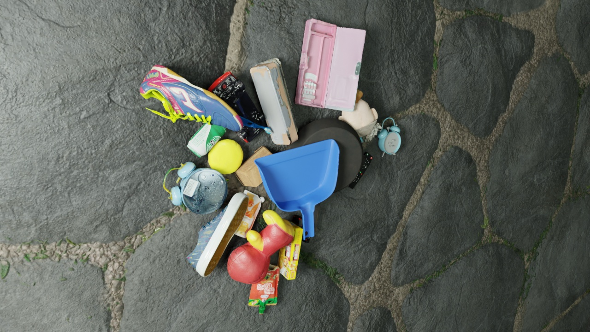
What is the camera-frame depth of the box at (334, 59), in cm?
118.2
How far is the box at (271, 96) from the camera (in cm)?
110.4
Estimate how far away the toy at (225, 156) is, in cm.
108.4
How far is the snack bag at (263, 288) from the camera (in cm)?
123.4
